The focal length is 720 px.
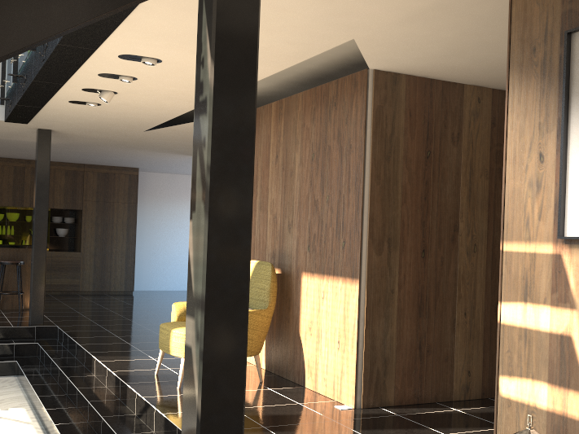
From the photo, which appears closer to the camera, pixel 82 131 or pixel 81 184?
pixel 82 131

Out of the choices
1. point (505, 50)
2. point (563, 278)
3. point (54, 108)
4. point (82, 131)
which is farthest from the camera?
point (82, 131)

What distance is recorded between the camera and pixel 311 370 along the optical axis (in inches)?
249

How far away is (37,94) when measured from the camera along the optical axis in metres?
7.32

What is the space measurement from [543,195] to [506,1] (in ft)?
4.39

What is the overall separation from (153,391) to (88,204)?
9602mm

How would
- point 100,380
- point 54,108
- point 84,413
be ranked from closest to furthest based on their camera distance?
point 84,413 → point 100,380 → point 54,108

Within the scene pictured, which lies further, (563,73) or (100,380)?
(100,380)

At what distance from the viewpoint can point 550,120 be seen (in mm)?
3280

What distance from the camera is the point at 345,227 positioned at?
19.4 ft

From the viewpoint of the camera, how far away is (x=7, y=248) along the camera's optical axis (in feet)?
38.0

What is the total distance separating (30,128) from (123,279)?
5.94 metres

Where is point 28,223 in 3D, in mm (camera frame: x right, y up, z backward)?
(-5379, -136, -14835)

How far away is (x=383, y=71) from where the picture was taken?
5797mm

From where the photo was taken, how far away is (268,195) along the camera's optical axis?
7317 mm

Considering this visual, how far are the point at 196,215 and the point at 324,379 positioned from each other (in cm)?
384

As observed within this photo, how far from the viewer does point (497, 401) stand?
351 centimetres

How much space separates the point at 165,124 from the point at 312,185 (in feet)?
17.4

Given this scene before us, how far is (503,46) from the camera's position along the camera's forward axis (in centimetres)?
495

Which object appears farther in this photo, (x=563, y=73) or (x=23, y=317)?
(x=23, y=317)

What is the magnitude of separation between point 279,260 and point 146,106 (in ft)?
7.63

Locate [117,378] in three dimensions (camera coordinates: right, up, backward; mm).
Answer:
(-1567, -1471, -6551)

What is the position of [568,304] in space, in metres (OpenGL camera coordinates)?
(1.21, -0.38, -3.13)
